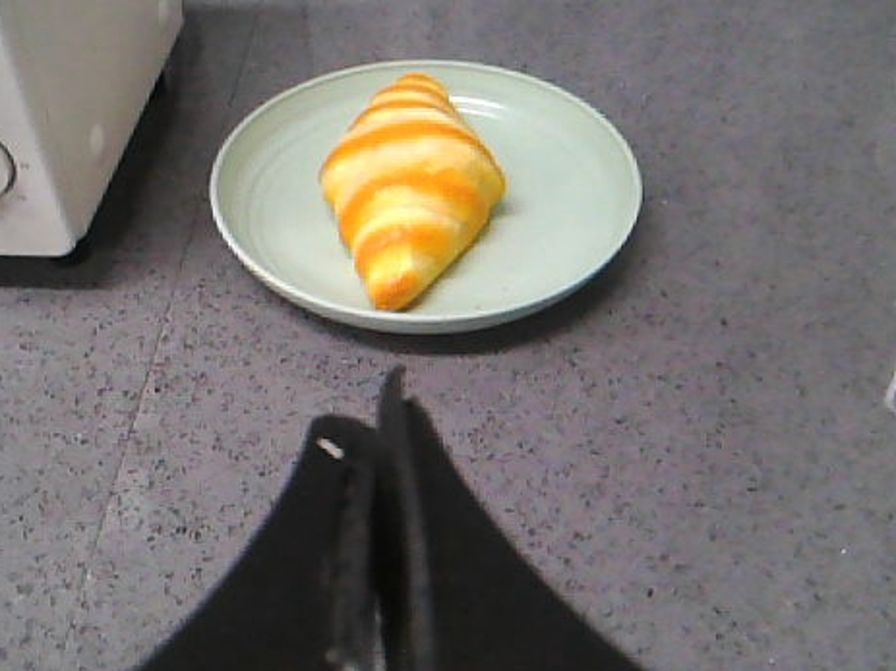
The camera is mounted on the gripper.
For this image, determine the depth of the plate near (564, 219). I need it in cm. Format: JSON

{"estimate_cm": 44.2}

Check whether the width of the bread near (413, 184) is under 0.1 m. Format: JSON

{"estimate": true}

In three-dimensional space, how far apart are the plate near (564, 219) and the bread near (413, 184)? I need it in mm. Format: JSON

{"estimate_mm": 81}

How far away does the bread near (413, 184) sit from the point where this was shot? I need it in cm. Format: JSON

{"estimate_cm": 40.8}

